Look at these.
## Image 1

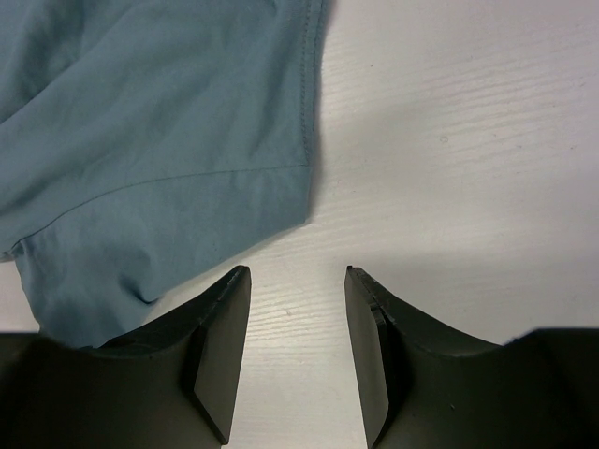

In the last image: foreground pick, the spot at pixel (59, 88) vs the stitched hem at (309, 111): the stitched hem at (309, 111)
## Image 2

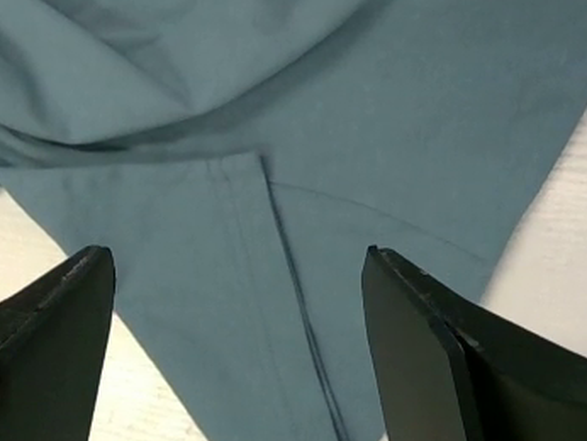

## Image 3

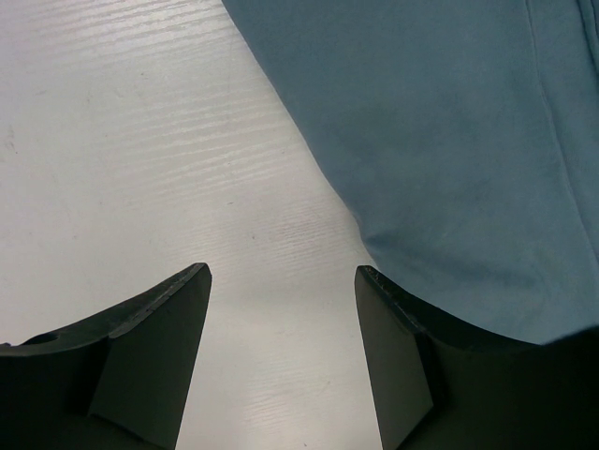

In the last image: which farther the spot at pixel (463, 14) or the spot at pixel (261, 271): the spot at pixel (261, 271)
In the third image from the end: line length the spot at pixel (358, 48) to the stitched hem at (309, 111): 3.9 cm
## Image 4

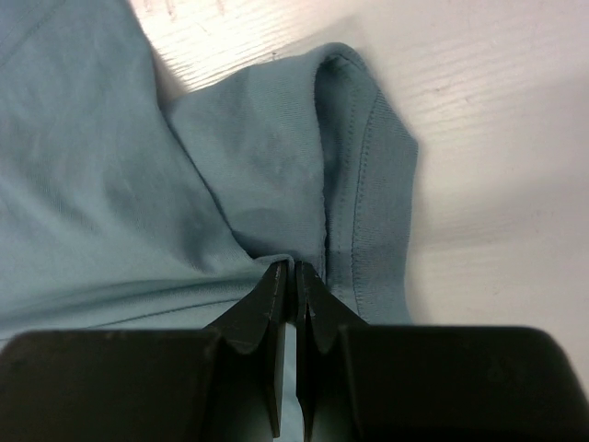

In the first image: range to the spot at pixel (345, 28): 18.1 cm
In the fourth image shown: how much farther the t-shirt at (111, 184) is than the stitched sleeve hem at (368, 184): 2.3 cm
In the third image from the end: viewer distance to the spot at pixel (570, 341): 28.9 cm
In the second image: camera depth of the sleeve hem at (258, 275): 30.5 cm
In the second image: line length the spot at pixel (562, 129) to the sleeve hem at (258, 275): 14.2 cm
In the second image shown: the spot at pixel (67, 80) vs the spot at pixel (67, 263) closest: the spot at pixel (67, 263)
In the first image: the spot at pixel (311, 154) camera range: 19.7 cm
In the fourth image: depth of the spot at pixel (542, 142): 13.7 cm
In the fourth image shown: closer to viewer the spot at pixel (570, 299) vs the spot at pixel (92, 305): the spot at pixel (570, 299)
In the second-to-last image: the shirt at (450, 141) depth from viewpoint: 20.9 cm
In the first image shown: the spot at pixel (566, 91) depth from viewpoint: 16.2 cm
